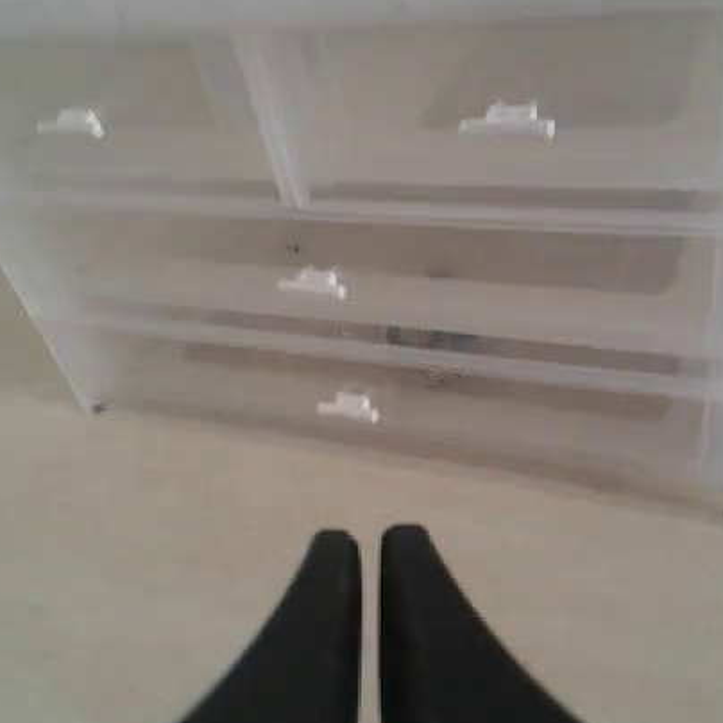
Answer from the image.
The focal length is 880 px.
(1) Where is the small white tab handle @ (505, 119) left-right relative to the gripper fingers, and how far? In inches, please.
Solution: Right: 1.9 inches.
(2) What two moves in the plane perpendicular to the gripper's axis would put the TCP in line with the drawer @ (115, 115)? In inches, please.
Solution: Left: 3.9 inches and up: 1.5 inches.
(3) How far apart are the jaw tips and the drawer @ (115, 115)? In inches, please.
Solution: Around 11.3 inches.
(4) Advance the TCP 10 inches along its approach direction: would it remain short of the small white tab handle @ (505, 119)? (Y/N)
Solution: N.
